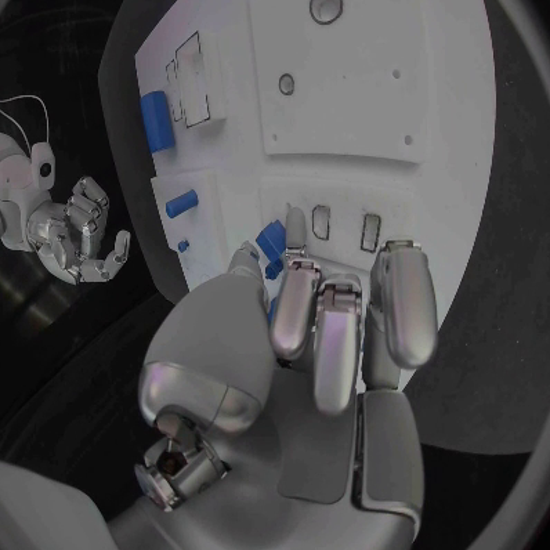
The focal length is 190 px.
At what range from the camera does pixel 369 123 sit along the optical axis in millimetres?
93

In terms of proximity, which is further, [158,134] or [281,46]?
[158,134]

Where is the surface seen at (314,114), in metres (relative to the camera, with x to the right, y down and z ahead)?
(0.028, -0.086, 0.107)

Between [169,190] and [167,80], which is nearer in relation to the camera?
[167,80]

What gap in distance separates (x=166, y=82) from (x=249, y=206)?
0.563 ft

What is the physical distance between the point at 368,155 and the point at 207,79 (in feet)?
0.455

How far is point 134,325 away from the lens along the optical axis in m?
0.673

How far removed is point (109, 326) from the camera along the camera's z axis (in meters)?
0.654

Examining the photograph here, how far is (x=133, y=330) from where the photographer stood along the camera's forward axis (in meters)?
0.647

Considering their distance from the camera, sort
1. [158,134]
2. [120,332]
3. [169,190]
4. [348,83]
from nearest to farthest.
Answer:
[348,83] < [158,134] < [169,190] < [120,332]

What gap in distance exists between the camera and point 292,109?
11.2 centimetres

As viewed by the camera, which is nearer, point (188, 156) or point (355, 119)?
point (355, 119)

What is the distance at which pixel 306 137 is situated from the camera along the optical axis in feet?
0.385

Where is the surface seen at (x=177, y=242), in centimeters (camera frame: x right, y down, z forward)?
(-15.8, -4.1, 27.7)

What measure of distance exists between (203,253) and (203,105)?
155 millimetres

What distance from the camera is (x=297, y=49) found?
0.089 meters

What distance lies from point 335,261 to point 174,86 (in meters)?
0.220

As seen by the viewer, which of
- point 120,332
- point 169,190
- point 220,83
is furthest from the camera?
point 120,332

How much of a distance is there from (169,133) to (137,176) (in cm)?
21.2

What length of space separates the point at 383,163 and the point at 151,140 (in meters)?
0.243

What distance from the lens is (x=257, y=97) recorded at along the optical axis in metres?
0.125

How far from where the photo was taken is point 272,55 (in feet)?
0.321

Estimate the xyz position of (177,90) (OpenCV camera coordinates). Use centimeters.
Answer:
(-10.2, -15.8, 14.4)
